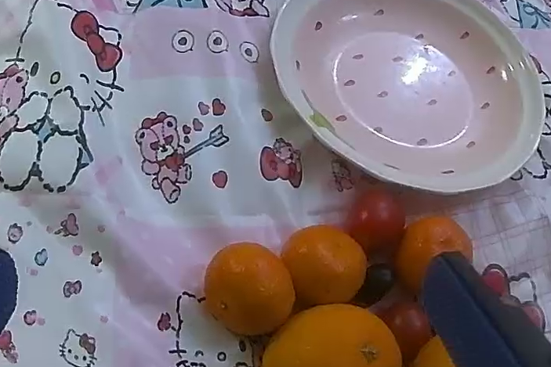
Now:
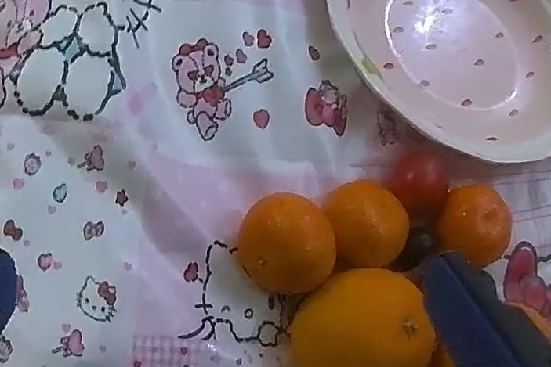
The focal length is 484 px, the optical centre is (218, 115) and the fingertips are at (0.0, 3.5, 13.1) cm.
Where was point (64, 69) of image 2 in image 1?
[38, 148]
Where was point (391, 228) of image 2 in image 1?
[348, 265]
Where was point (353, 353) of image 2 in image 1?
out of view
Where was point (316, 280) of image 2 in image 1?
[276, 319]
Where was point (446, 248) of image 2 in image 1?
[406, 278]
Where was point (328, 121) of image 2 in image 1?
[283, 175]
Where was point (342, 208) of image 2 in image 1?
[296, 252]
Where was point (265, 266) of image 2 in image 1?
[227, 310]
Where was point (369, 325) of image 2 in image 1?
[332, 354]
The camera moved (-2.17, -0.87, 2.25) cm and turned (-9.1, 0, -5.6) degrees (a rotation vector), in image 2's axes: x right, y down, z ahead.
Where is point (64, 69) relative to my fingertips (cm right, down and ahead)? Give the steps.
Match in image 1: (38, 148)
Lens distortion: too large to triangulate
Estimated depth ≈ 21.8 cm
Right of the camera ≈ -7.2 cm
Down from the camera ≈ -2.2 cm
Offset = (right, down, depth) - fingertips = (-7.2, -2.2, 21.8) - (0.0, 3.5, 13.1) = (-7.2, -5.7, 8.7) cm
Would the fingertips close on that exact spot? no
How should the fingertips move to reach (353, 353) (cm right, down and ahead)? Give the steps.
Match in image 1: out of view, so can't triangulate
Estimated depth ≈ 16.5 cm
Right of the camera ≈ 5.2 cm
Down from the camera ≈ 9.2 cm
Offset = (right, down, depth) - fingertips = (5.2, 9.2, 16.5) - (0.0, 3.5, 13.1) = (5.2, 5.7, 3.4) cm
Would the fingertips close on that exact spot? no
